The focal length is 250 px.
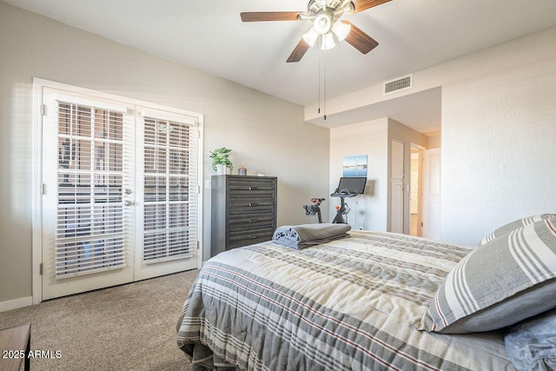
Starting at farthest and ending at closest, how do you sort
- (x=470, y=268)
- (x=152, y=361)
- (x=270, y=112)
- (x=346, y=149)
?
(x=346, y=149)
(x=270, y=112)
(x=152, y=361)
(x=470, y=268)

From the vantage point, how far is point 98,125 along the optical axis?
2.64 metres

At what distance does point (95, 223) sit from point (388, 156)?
4.44 metres

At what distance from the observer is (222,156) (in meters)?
3.35

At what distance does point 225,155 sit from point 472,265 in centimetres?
295

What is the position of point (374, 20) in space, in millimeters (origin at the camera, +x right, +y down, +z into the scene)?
(920, -1568, 2357)

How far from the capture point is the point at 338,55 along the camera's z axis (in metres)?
2.96

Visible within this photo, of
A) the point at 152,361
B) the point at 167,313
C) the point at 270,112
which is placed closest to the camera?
the point at 152,361

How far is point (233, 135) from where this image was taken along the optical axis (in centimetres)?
374

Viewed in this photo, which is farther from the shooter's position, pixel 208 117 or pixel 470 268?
pixel 208 117

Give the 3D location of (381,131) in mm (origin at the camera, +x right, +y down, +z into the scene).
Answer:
(1894, -983, 4527)

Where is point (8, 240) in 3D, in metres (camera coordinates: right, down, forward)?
(-2.40, 0.49, 2.21)

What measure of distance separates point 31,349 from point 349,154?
4.85 metres

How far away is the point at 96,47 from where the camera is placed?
2646mm

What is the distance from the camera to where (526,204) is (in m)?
2.54

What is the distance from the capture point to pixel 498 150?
273 centimetres

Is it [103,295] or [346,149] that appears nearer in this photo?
[103,295]

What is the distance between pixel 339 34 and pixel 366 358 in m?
2.23

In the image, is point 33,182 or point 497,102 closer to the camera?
point 33,182

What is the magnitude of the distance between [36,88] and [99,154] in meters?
0.75

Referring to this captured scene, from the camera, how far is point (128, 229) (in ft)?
9.27

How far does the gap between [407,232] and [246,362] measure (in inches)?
205

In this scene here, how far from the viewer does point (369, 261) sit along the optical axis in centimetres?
139
